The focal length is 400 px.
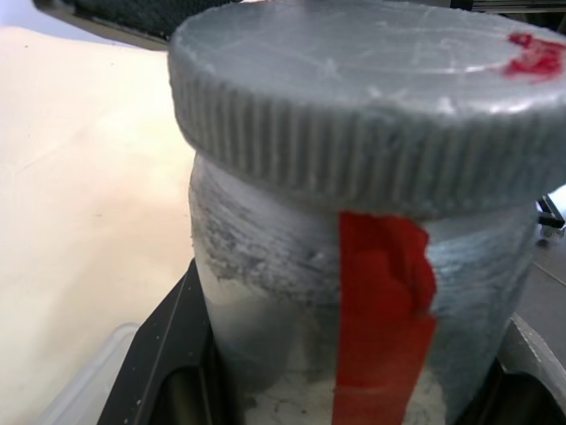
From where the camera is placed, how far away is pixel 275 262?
0.054 metres

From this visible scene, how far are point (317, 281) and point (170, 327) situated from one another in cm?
2.6

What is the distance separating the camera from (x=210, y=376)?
6.0 cm

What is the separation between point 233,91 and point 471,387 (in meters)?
0.055

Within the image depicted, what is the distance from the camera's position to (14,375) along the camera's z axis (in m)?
0.190

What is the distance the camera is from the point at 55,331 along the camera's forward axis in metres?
0.210

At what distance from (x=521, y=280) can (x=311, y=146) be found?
0.121 ft

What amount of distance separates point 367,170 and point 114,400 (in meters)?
0.047

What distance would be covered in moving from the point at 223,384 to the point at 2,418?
167 millimetres

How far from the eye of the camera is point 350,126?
47 mm

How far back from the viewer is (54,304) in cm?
22.6

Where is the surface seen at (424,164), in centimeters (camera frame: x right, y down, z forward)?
(1.7, -0.6, 4.7)

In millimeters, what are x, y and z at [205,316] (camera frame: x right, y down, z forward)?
(-12, 17, 64)

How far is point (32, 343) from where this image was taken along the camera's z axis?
20.5 cm

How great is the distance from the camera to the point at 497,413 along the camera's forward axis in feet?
0.193

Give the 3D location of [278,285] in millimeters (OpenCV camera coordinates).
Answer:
(-1, 10, 54)

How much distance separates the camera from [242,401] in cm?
6.3
